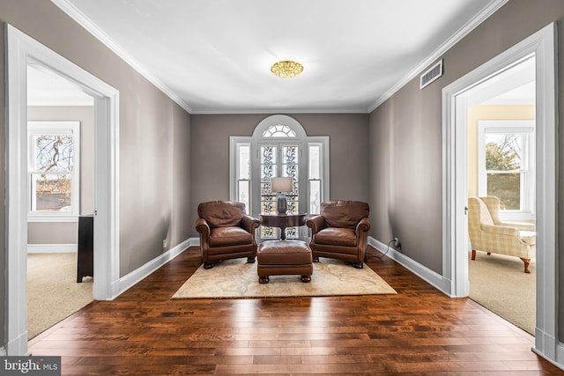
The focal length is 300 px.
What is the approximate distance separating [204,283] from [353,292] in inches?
69.3

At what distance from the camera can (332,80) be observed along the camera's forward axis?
432cm

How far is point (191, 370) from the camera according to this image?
6.25 feet

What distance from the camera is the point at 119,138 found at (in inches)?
128

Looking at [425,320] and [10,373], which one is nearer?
[10,373]

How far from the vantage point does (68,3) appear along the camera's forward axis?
95.9 inches

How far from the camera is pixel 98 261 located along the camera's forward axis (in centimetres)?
310

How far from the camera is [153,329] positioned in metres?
2.44

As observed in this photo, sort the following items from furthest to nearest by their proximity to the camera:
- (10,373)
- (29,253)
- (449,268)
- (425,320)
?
1. (29,253)
2. (449,268)
3. (425,320)
4. (10,373)

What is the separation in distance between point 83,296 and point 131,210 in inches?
40.6

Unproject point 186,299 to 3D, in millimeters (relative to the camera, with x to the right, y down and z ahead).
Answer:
(-1000, 1170, 3094)

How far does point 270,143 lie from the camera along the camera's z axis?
19.6 feet

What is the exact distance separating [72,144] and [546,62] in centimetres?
650

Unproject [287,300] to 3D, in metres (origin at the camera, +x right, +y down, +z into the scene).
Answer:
(0.06, 1.16, 3.05)

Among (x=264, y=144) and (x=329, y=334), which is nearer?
(x=329, y=334)

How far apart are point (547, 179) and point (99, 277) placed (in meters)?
3.98

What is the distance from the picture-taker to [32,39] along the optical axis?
2113 mm

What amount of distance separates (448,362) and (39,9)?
3847 mm

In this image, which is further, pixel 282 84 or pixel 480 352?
pixel 282 84

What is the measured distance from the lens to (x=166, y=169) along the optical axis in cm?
467

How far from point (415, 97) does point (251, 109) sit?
3.08m

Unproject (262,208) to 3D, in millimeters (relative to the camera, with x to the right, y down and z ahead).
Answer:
(-403, 412, 6016)

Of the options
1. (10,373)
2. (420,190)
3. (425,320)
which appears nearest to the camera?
(10,373)
